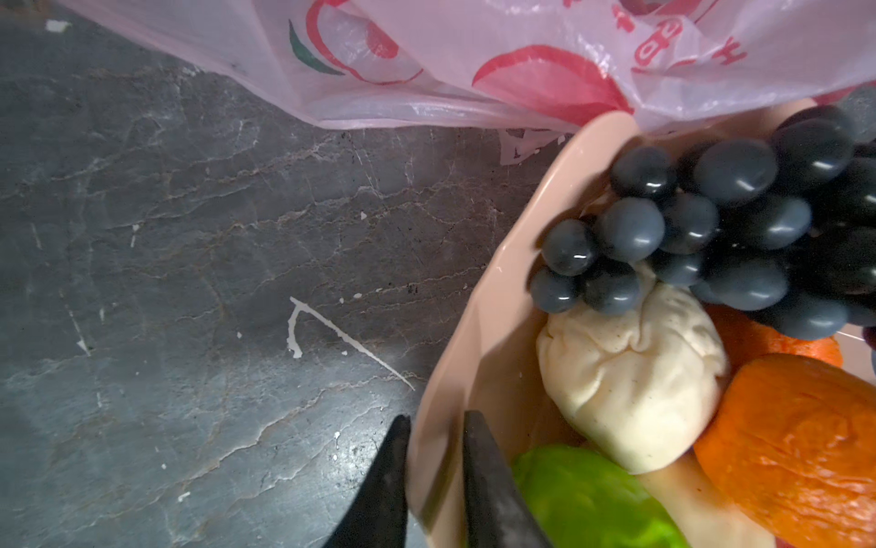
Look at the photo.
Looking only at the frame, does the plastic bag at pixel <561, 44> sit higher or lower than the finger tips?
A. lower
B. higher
B. higher
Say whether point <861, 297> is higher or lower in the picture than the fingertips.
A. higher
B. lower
A. higher
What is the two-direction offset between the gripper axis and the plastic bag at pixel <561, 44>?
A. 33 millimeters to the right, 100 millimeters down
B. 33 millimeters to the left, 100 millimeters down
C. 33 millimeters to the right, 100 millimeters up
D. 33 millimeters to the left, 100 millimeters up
C. 33 millimeters to the right, 100 millimeters up
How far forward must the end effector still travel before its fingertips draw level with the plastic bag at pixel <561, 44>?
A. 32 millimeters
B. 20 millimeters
A. 32 millimeters
